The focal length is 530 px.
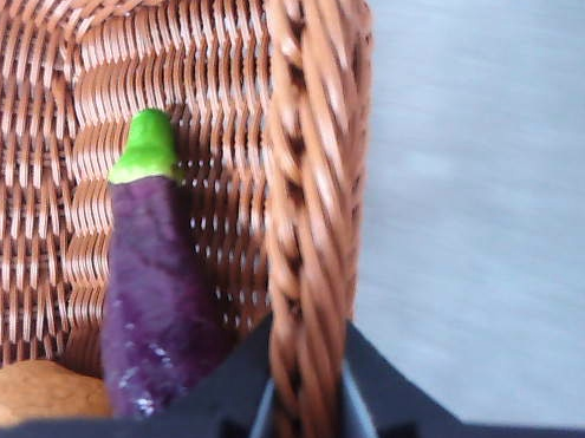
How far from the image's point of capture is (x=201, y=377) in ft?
0.452

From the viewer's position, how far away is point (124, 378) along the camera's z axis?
0.460 feet

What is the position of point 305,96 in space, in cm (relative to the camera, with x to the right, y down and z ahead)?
(0.2, -2.0, 8.6)

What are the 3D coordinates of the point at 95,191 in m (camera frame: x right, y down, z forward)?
(-0.079, -0.011, 0.217)

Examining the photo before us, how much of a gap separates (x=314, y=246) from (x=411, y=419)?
30mm

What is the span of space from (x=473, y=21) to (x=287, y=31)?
0.621 ft

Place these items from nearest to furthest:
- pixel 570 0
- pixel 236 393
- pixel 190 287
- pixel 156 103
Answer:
1. pixel 236 393
2. pixel 190 287
3. pixel 156 103
4. pixel 570 0

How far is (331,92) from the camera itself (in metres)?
0.083

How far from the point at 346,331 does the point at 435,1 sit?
20.2cm

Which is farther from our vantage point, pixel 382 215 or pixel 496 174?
pixel 382 215

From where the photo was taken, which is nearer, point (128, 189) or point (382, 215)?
point (128, 189)

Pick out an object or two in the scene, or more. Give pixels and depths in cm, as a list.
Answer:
- eggplant [155,289]: 15.4 cm
- potato [13,407]: 16.4 cm

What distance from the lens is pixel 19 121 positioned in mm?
221

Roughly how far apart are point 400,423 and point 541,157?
180mm

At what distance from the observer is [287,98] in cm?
8.6

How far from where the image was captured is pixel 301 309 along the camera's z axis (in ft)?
0.294

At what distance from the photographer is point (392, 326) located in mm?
251

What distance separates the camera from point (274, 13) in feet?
0.289
